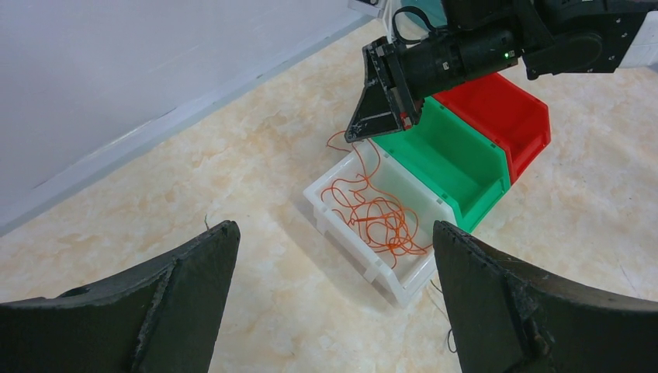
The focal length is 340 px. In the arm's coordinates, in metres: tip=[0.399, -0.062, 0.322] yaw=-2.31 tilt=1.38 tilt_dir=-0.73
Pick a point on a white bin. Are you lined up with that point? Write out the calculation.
White bin: at (403, 280)
Going straight down, the gripper lands at: (336, 322)
Gap right in the image ≈ 0.081 m
Gap up in the image ≈ 0.044 m
Image right, in the arm's axes = (cos(yaw), sin(yaw)) = (cos(-2.31), sin(-2.31)) = (-0.674, -0.739)
Image up, in the arm's axes = (-sin(yaw), cos(yaw)) = (0.739, -0.674)
Move = gap right * image right + gap up * image up = 0.081 * (-0.674, -0.739) + 0.044 * (0.739, -0.674) = (-0.022, -0.090) m
Target = tip + move = (0.399, -0.062) + (-0.022, -0.090) = (0.377, -0.152) m
Length of the move = sqrt((-0.022)^2 + (-0.090)^2) = 0.093 m
Lined up (within 0.02 m)? 0.093 >= 0.02, so no
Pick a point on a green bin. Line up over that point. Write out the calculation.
Green bin: at (451, 157)
Going straight down, the gripper lands at: (336, 322)
Gap right in the image ≈ 0.177 m
Gap up in the image ≈ 0.237 m
Image right, in the arm's axes = (cos(yaw), sin(yaw)) = (cos(-2.31), sin(-2.31)) = (-0.674, -0.739)
Image up, in the arm's axes = (-sin(yaw), cos(yaw)) = (0.739, -0.674)
Move = gap right * image right + gap up * image up = 0.177 * (-0.674, -0.739) + 0.237 * (0.739, -0.674) = (0.056, -0.291) m
Target = tip + move = (0.399, -0.062) + (0.056, -0.291) = (0.455, -0.353) m
Length of the move = sqrt(0.056^2 + (-0.291)^2) = 0.296 m
Lined up before moving (within 0.02 m)? 0.296 >= 0.02, so no
